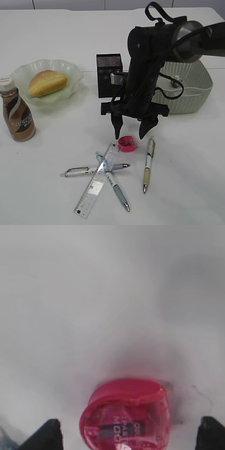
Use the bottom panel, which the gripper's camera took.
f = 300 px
Question: If the hand keeps moving straight where it points, how far until the fingertips are level with the sharpener seen at column 127, row 421? Round it.
Answer: 1 centimeter

